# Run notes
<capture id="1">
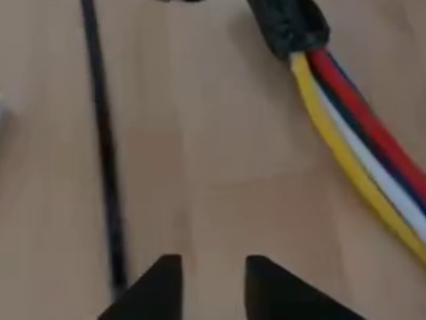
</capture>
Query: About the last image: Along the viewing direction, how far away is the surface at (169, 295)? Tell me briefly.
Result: The depth of the surface at (169, 295) is 8.2 cm.
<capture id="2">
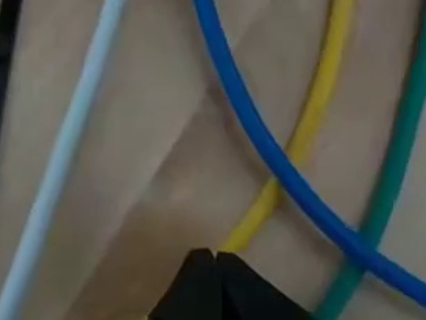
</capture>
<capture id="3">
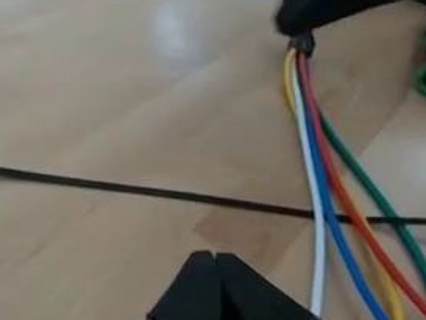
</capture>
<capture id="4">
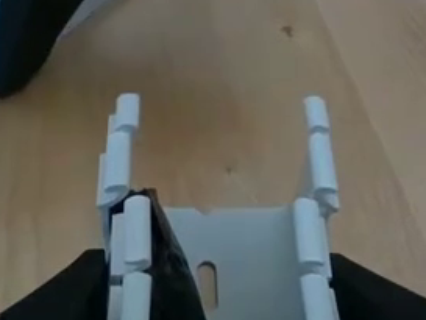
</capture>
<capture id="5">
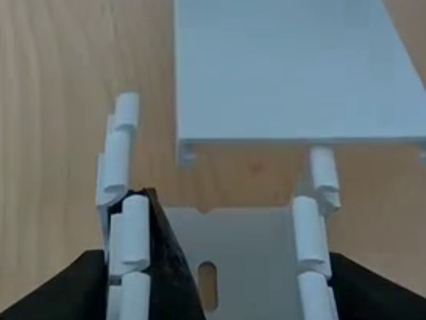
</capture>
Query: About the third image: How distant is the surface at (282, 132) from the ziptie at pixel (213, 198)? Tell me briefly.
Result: The distance separating the ziptie at pixel (213, 198) and the surface at (282, 132) is roughly 8.9 cm.
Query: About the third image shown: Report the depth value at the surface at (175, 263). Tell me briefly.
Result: The distance from the camera to the surface at (175, 263) is 23.2 cm.
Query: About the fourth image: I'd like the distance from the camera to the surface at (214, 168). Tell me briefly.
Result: Looking through the camera, the surface at (214, 168) is about 14.4 cm away.
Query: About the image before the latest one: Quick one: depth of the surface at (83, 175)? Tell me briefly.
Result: Looking through the camera, the surface at (83, 175) is about 13.6 cm away.
